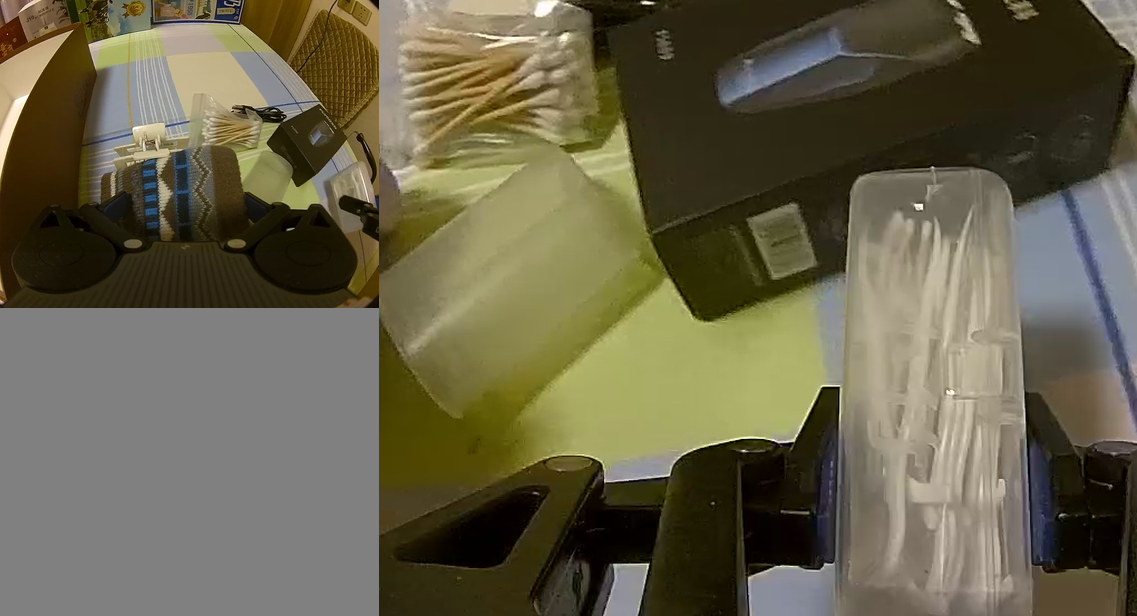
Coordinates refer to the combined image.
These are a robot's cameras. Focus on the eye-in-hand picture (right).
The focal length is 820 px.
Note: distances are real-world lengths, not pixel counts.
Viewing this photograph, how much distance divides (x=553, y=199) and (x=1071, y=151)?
0.15m

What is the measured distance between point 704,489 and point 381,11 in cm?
25.2

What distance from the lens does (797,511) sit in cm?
9.9

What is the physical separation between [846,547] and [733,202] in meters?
0.10

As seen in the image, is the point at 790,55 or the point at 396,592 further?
the point at 790,55

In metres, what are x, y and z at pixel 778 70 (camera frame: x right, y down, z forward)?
(0.004, -0.061, 0.211)

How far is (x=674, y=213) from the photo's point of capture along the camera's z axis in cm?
19.7

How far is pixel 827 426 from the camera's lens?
4.72 inches

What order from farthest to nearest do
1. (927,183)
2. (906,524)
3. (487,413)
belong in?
(487,413), (927,183), (906,524)

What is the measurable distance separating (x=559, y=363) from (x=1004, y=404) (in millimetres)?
153

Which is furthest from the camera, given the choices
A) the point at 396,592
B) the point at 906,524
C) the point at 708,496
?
the point at 906,524

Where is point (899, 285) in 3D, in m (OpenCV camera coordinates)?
(0.022, -0.003, 0.128)

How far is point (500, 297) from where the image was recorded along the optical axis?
0.23 m

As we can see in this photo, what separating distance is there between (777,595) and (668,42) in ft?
0.48

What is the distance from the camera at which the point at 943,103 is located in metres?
0.20

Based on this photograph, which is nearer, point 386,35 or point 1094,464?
point 1094,464

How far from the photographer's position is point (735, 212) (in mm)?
197

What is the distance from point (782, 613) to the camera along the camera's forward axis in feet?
0.58

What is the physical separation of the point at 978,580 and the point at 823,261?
0.12m

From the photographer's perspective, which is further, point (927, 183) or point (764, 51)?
point (764, 51)

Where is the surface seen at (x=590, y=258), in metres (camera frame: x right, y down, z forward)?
(-0.048, -0.013, 0.233)

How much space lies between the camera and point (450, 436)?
0.769ft

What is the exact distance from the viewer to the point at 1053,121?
0.20 metres
